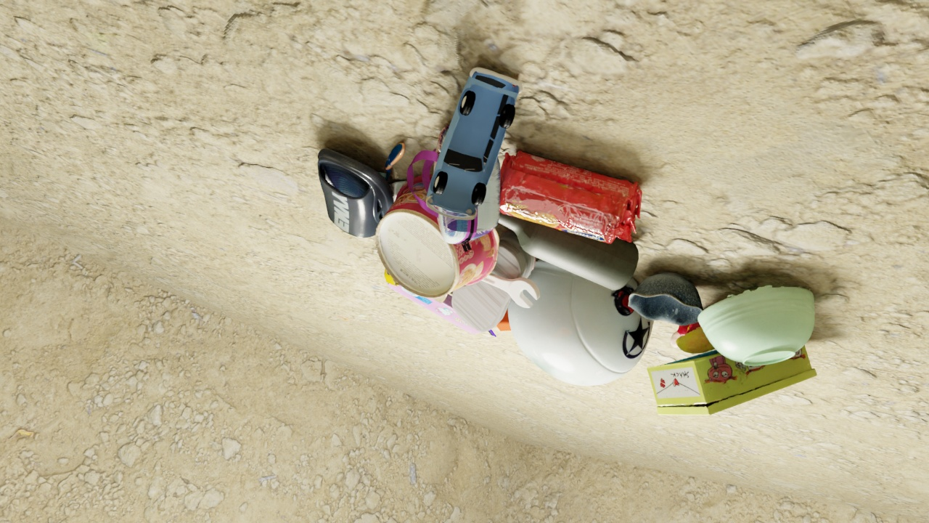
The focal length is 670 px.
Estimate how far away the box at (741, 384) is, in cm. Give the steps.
Endpoints: (654, 398), (808, 357)
Physical size ≈ 24.4 cm
Size in pixels = √((808 − 654)² + (398 − 357)²) = 159 px
Depth = focal length × physical size / size in pixels = 670 × 24.4 / 159 = 102.8 cm
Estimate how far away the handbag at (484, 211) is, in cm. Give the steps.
Endpoints: (419, 151), (493, 230)
Physical size ≈ 13.1 cm
Size in pixels = √((493 − 419)² + (230 − 151)²) = 108 px
Depth = focal length × physical size / size in pixels = 670 × 13.1 / 108 = 81.3 cm
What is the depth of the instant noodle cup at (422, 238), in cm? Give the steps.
Endpoints: (379, 221), (485, 277)
Physical size ≈ 16.7 cm
Size in pixels = √((485 − 379)² + (277 − 221)²) = 120 px
Depth = focal length × physical size / size in pixels = 670 × 16.7 / 120 = 93.2 cm
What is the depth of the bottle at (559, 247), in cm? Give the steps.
Endpoints: (498, 222), (638, 252)
Physical size ≈ 19.2 cm
Size in pixels = √((638 − 498)² + (252 − 222)²) = 143 px
Depth = focal length × physical size / size in pixels = 670 × 19.2 / 143 = 90.0 cm
